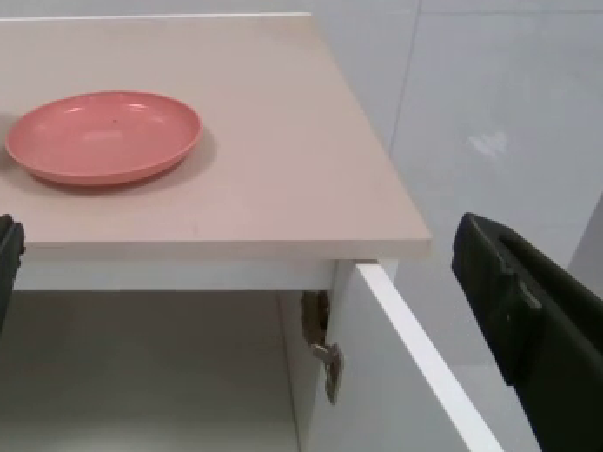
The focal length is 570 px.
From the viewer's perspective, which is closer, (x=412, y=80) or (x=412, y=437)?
(x=412, y=437)

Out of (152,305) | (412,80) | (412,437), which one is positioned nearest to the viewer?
(412,437)

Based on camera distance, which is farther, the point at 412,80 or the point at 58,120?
the point at 412,80

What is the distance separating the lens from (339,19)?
927 mm

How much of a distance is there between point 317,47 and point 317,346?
1.354 feet

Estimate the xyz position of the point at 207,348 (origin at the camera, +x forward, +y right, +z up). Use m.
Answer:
(0.770, -0.131, -0.170)

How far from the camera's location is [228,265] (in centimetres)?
42.8

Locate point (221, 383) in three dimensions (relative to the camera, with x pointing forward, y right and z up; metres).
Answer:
(0.727, -0.105, -0.205)

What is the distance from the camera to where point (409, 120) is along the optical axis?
1074 mm

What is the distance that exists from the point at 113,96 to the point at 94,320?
378 mm

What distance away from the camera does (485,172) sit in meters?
1.192

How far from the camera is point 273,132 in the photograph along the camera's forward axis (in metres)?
0.537

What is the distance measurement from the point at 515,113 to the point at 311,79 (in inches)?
22.50

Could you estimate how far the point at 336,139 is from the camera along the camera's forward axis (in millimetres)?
534

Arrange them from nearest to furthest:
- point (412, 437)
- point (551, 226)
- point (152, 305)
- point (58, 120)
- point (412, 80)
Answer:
point (412, 437) < point (58, 120) < point (152, 305) < point (412, 80) < point (551, 226)

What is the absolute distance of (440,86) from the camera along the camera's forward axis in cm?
103.3

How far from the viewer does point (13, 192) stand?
0.424 meters

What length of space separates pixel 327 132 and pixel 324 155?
0.145 feet

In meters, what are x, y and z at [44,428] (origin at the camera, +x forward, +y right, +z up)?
(0.641, -0.311, -0.247)

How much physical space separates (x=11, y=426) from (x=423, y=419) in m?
0.525

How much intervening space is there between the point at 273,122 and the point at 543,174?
0.812 meters

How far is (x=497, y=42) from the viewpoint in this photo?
996 millimetres

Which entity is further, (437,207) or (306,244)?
(437,207)
